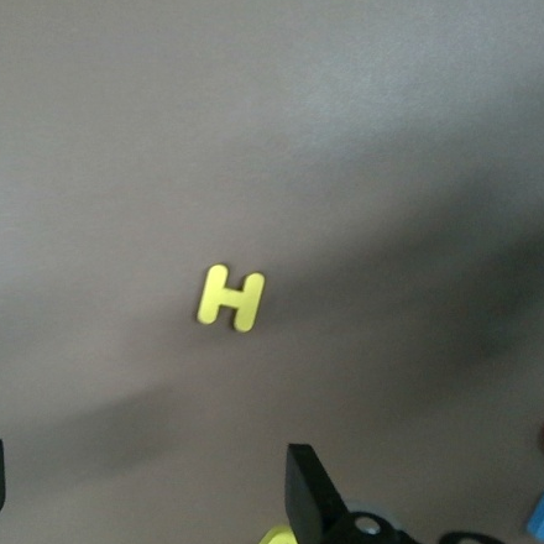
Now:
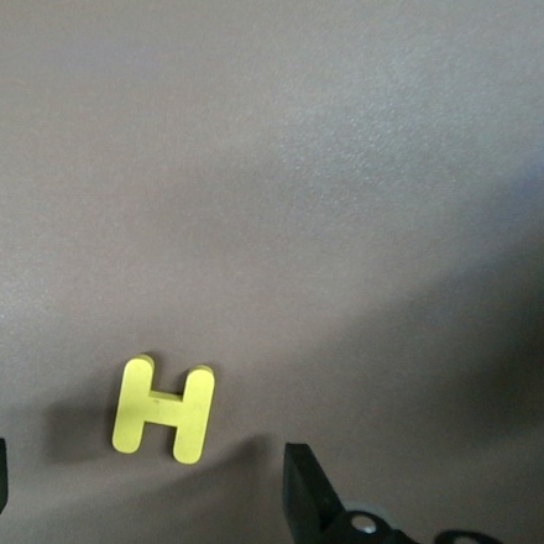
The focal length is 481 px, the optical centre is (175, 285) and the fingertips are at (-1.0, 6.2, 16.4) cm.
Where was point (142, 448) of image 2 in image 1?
[217, 320]
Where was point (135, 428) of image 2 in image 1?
[213, 308]
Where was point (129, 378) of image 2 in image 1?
[210, 279]
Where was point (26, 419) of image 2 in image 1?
[142, 304]
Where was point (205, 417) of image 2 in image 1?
[257, 303]
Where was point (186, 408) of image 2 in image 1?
[245, 297]
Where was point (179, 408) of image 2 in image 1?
[241, 297]
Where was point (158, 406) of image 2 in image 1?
[228, 295]
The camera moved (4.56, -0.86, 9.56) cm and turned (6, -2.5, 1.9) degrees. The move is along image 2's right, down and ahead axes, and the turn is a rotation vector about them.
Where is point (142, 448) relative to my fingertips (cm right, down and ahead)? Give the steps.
In image 1: (217, 320)
Lens distortion: small
Corrected for the turn = (217, 320) rotated by (-6, 2.5, -1.9) degrees = (241, 370)
Disparity in x = 241 - 142 = 99 px
Pixels from centre = 241 - 175 = 66 px
Depth = (focal length · move right - pixels from centre · move ahead) / disparity = (481 · 4.56 - 66 · 9.56) / 99 = (2193.36 - 630.96) / 99 = 1562.4 / 99 = 15.8 cm
Right of the camera = (x - centre x) · depth / focal length = (142 - 175) · 15.8 / 481 = -1.1 cm
Down from the camera = (y - centre y) · depth / focal length = (448 - 285) · 15.8 / 481 = 5.4 cm
From the fingertips = (right, down, depth) - fingertips = (-1.1, 5.4, 15.8) - (-1.0, 6.2, 16.4) = (-0.1, -0.8, -0.6) cm
Would the fingertips close on that exact spot? yes
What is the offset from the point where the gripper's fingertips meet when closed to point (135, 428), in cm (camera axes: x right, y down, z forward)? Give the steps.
In image 1: (213, 308)
Lens distortion: small
Corrected for the turn = (213, 308) rotated by (-6, 2.5, -1.9) degrees = (236, 357)
Disparity in x = 236 - 135 = 101 px
Pixels from centre = 236 - 175 = 61 px
Depth = (focal length · move right - pixels from centre · move ahead) / disparity = (481 · 4.56 - 61 · 9.56) / 101 = (2193.36 - 583.16) / 101 = 1610.2 / 101 = 15.9 cm
Right of the camera = (x - centre x) · depth / focal length = (135 - 175) · 15.9 / 481 = -1.3 cm
Down from the camera = (y - centre y) · depth / focal length = (428 - 285) · 15.9 / 481 = 4.7 cm
From the fingertips = (right, down, depth) - fingertips = (-1.3, 4.7, 15.9) - (-1.0, 6.2, 16.4) = (-0.3, -1.5, -0.5) cm
Would the fingertips close on that exact spot? maybe
